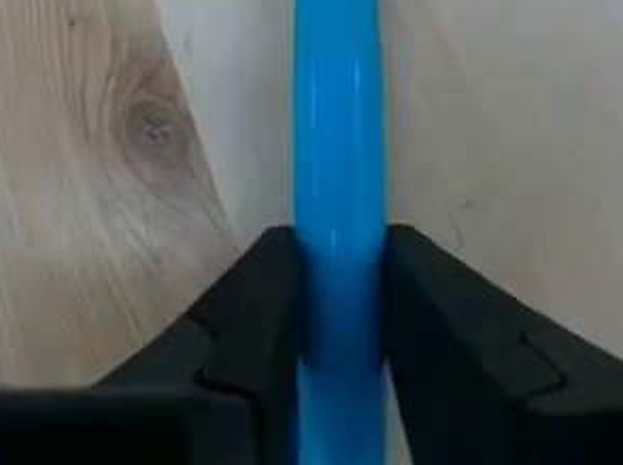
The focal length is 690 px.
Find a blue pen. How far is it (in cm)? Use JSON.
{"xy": [332, 73], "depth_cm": 10.2}
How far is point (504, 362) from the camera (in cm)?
6.4
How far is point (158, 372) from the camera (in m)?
0.062
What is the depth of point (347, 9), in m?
0.104
